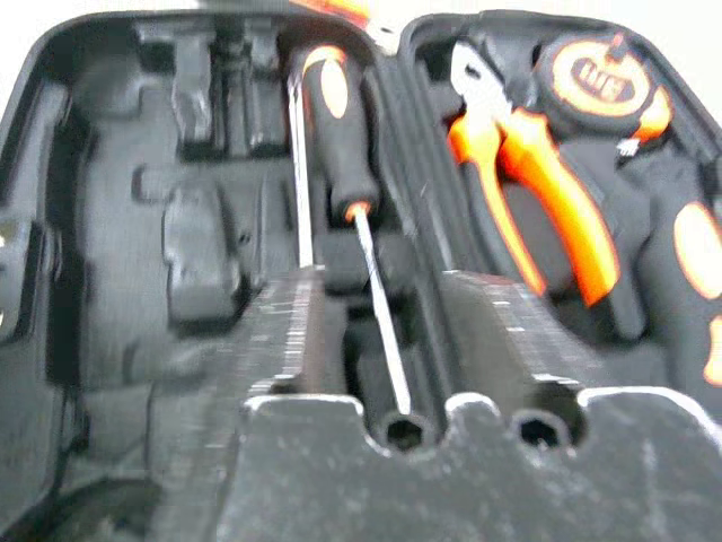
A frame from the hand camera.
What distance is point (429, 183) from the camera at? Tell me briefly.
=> The camera is 16.4 centimeters from point (429, 183).
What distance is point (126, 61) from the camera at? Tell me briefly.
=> The camera is 19.2 centimeters from point (126, 61).
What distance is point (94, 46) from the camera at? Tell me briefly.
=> The camera is 18.4 centimeters from point (94, 46).
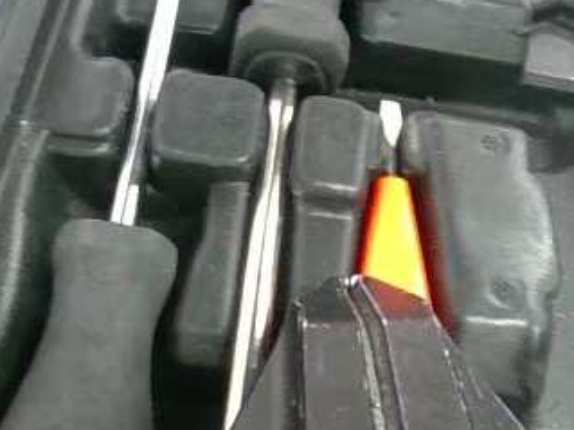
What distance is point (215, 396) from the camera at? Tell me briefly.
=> The camera is 9.7 centimeters from point (215, 396).
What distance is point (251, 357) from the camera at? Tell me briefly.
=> The camera is 9.5 centimeters from point (251, 357).
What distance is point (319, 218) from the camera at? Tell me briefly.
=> The camera is 11.0 centimeters from point (319, 218).
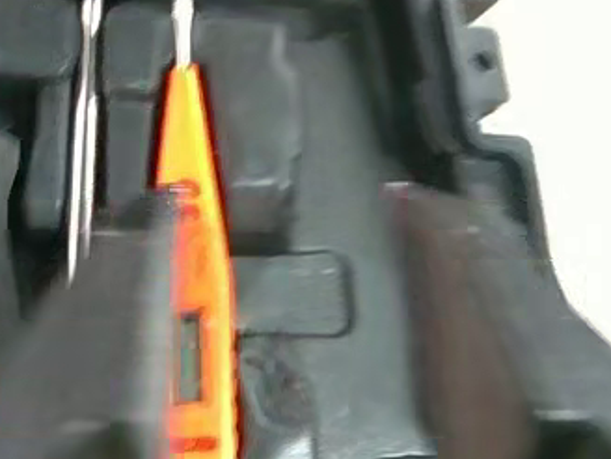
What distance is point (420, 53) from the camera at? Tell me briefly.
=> The camera is 17.5 centimeters from point (420, 53).
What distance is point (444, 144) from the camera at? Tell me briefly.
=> The camera is 16.9 centimeters from point (444, 144).
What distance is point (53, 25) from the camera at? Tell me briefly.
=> The camera is 14.5 centimeters from point (53, 25).
